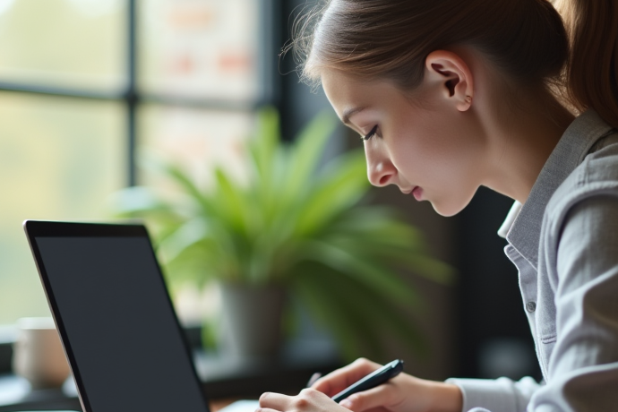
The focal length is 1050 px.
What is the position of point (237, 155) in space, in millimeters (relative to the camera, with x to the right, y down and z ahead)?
(-184, -131, 2742)

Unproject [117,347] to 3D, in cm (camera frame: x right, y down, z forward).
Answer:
(-24, 17, 131)

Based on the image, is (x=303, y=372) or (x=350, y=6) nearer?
(x=350, y=6)

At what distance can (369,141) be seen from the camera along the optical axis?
1.26 m

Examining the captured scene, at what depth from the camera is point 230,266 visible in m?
2.32

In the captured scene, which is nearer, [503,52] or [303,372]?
[503,52]

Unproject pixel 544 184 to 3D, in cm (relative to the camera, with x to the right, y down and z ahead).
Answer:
(26, -2, 116)

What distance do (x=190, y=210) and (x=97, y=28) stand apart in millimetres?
483

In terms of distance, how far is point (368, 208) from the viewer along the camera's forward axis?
8.84ft

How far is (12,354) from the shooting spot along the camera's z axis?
84.9 inches

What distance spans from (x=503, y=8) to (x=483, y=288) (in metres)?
1.81

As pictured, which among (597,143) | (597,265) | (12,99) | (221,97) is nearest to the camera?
(597,265)

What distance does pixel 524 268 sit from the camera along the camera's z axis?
126cm

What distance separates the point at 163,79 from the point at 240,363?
2.38ft

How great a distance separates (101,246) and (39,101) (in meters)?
0.98

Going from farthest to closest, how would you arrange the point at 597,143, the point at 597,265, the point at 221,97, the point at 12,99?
the point at 221,97, the point at 12,99, the point at 597,143, the point at 597,265

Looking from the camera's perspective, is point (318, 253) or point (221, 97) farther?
point (221, 97)

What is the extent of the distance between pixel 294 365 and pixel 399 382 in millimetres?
1040

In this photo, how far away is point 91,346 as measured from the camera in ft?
4.16

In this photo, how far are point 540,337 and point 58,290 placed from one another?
0.56 metres

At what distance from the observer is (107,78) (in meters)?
2.42

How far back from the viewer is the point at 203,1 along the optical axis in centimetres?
266

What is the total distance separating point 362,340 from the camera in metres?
2.30
